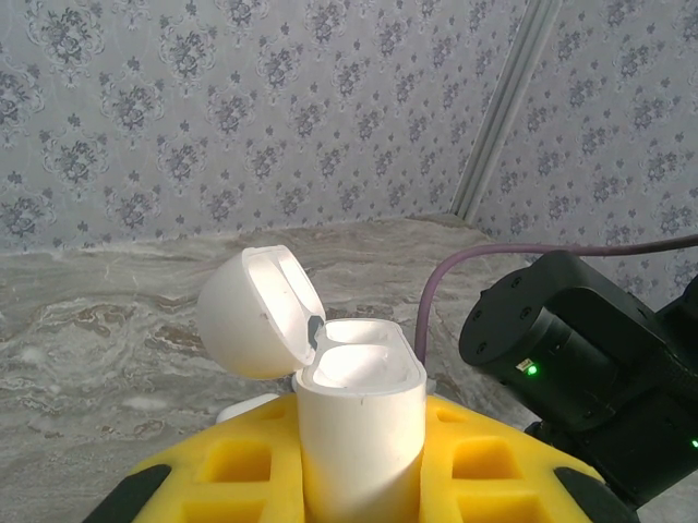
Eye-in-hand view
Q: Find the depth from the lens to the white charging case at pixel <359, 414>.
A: ~5.9 cm
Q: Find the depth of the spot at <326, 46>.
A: ~56.9 cm
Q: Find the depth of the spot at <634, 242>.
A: ~72.0 cm
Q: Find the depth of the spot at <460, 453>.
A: ~6.7 cm
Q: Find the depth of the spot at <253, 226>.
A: ~65.9 cm
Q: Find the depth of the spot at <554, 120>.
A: ~79.0 cm
